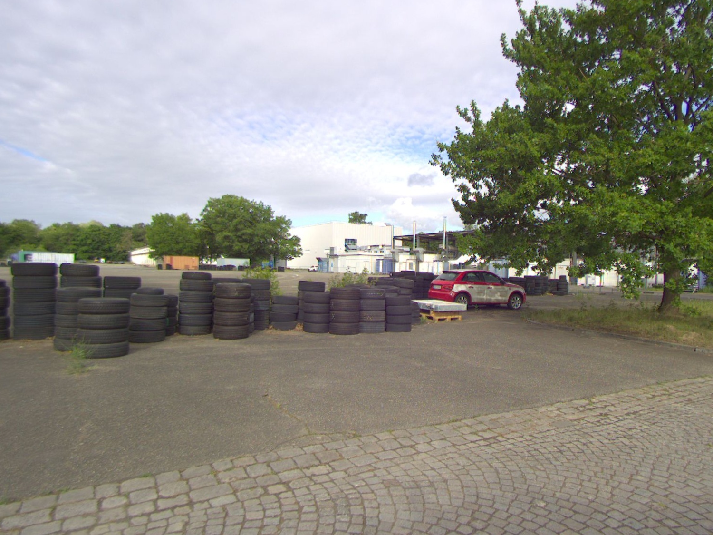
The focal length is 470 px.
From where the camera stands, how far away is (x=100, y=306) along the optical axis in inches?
273

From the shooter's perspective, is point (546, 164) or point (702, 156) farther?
point (546, 164)

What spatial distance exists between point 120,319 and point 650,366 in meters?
8.11

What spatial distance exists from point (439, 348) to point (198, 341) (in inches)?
165

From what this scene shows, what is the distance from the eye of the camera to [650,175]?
12077mm

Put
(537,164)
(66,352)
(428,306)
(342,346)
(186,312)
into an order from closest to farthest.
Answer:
(66,352), (342,346), (186,312), (537,164), (428,306)

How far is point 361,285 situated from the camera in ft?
35.2

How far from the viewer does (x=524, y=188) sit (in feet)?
35.5

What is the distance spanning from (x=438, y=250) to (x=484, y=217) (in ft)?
214

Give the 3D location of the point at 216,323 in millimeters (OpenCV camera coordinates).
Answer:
(-2679, 1023, 9113)

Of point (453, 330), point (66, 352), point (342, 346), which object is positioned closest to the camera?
point (66, 352)

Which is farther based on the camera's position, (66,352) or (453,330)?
(453,330)

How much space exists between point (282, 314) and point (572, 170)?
8.36 m

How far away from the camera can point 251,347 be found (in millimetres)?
7906

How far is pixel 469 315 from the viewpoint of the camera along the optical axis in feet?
45.3

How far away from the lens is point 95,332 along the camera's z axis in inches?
275

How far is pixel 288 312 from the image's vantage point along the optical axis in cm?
1085

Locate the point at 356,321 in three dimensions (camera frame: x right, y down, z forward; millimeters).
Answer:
(21, 1174, 10596)

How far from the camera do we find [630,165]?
951cm

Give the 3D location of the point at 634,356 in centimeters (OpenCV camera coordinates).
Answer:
(481, 147, 782)

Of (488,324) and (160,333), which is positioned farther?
(488,324)

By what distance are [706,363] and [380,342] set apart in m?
5.50

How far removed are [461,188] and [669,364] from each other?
7.94 metres
